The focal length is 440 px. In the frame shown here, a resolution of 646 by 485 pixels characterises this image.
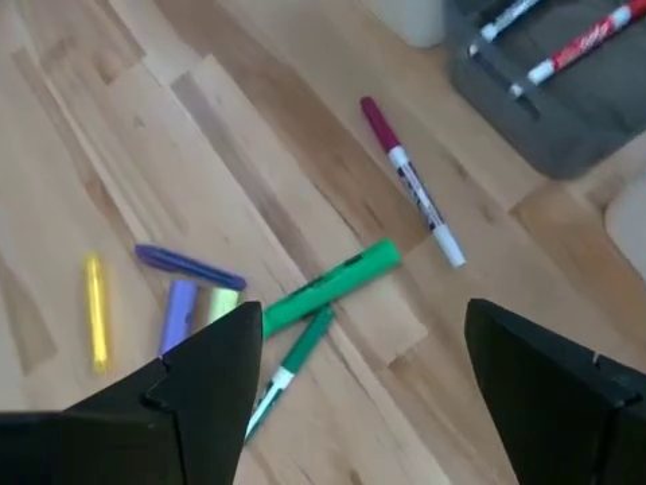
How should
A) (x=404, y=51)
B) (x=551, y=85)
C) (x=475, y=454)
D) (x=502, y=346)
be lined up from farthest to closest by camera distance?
(x=404, y=51)
(x=551, y=85)
(x=475, y=454)
(x=502, y=346)

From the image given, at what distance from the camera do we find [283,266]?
0.308 meters

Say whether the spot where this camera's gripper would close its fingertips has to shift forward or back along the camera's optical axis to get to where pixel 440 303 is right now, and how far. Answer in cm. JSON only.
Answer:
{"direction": "forward", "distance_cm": 17.2}

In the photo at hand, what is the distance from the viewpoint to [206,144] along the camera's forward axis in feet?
1.124

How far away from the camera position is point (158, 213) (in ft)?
1.106

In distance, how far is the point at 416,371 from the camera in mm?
275

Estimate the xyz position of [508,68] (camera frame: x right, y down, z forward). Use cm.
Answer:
(9.9, -9.3, 23.0)

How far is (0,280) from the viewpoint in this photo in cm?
35.2

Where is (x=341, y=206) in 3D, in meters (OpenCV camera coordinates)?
(0.013, -0.025, 0.309)

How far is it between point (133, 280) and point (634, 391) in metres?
0.326

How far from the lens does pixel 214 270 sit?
1.025ft

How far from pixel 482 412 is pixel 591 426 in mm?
221

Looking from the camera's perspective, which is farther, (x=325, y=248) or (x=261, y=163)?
(x=261, y=163)

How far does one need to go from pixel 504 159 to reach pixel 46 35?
416 millimetres

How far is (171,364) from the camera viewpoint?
72mm

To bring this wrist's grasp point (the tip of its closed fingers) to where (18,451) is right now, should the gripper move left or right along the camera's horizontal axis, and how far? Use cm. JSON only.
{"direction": "left", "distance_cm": 3.7}

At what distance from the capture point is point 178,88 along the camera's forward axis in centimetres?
36.0

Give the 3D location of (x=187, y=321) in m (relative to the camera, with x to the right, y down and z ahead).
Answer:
(-0.094, 0.055, 0.304)

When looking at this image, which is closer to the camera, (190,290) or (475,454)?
(475,454)

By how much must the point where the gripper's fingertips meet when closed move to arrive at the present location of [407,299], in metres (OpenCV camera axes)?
(0.044, 0.019, 0.177)

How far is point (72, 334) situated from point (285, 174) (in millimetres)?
202

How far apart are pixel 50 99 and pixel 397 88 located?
0.303 m

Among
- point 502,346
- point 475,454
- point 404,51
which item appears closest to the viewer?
point 502,346

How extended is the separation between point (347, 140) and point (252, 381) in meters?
0.250

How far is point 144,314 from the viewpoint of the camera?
320mm

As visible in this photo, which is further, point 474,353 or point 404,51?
point 404,51

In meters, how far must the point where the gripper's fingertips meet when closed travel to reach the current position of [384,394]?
0.186
